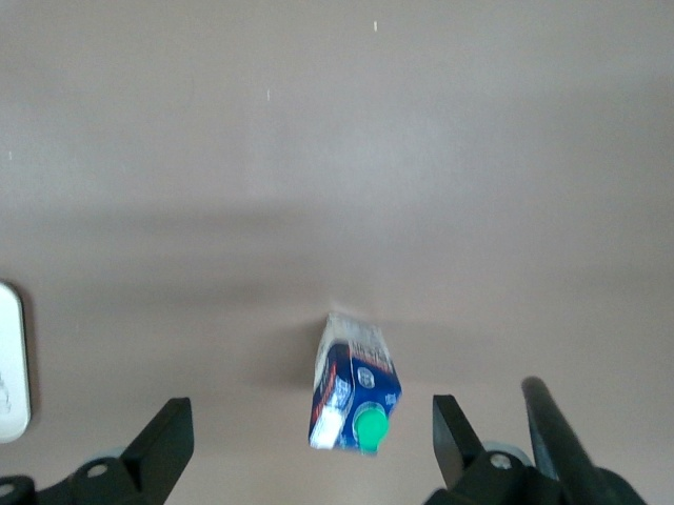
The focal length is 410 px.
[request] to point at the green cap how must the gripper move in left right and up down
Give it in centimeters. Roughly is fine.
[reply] 4 centimeters to the right, then 12 centimeters down.
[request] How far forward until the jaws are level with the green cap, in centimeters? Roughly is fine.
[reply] 19 centimeters.
